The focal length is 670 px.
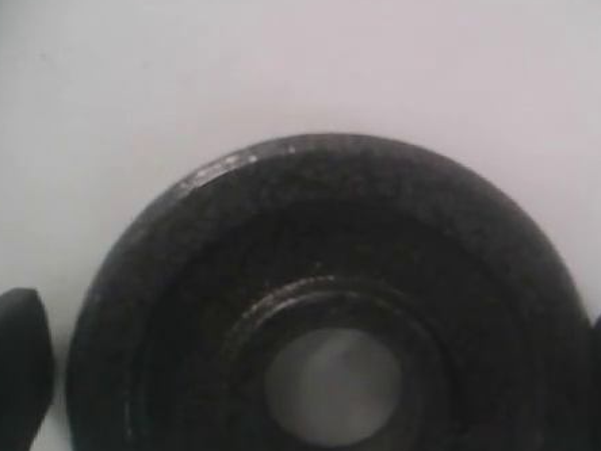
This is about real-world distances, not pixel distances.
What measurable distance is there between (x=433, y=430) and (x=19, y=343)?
64mm

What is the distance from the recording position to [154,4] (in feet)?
0.379

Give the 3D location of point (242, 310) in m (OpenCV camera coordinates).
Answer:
(-0.009, 0.013, 0.104)

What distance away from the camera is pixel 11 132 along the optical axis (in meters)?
0.118

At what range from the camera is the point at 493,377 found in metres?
0.103

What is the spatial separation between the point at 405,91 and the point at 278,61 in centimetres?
2.3

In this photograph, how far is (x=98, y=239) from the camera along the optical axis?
119 millimetres

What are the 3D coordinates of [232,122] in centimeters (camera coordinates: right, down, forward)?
(-1.2, -1.8, 11.7)

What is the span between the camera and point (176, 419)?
0.104m

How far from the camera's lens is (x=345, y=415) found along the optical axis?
0.114 meters

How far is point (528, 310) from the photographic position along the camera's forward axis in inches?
3.96

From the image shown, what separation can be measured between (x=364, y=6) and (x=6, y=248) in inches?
2.97

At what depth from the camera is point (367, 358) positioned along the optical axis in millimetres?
113

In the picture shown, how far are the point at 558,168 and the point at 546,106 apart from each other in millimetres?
11

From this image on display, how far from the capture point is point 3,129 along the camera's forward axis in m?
0.118

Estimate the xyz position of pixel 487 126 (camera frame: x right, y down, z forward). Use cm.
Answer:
(3.3, -1.7, 11.5)

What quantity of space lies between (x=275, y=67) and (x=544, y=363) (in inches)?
2.58
